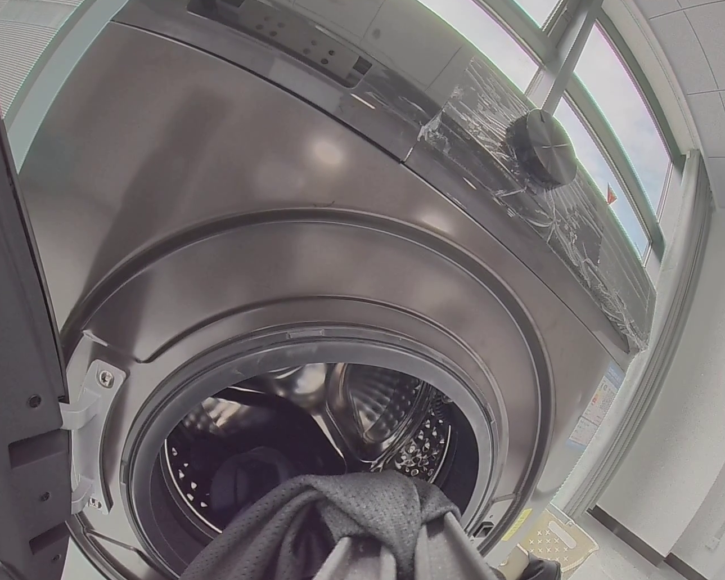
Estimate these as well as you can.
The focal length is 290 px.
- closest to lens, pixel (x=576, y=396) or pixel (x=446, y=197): Pixel (x=446, y=197).
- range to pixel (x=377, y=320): 18.4 cm.
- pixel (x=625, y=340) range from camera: 25.1 cm.
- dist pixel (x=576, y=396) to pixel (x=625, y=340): 9.9 cm.
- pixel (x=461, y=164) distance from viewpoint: 16.9 cm.
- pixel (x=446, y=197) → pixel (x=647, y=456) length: 245.4 cm.
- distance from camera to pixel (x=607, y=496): 130.6 cm.
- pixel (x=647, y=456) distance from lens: 121.7 cm.
